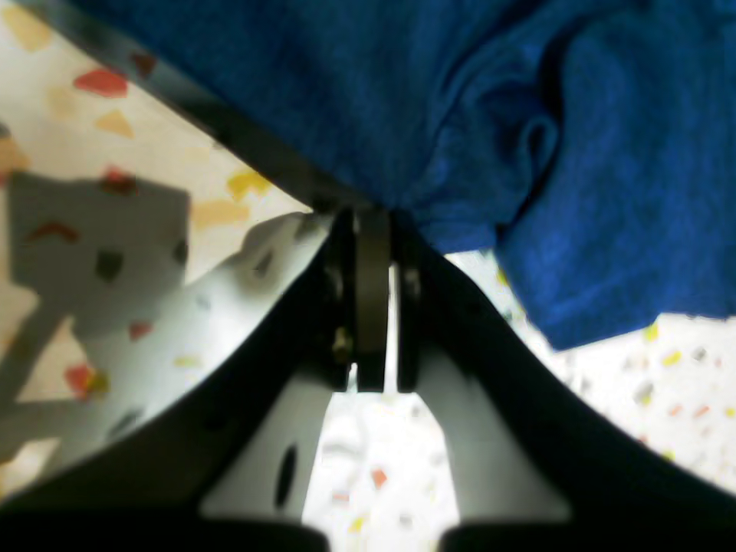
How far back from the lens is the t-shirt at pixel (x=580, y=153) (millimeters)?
141 millimeters

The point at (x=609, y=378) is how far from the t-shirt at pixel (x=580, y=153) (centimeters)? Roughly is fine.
13 centimeters

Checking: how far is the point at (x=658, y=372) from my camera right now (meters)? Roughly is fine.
0.22 meters

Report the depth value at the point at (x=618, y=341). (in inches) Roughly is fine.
8 inches

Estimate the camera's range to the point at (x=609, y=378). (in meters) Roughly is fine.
0.21 meters

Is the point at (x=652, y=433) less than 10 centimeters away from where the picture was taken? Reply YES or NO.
NO

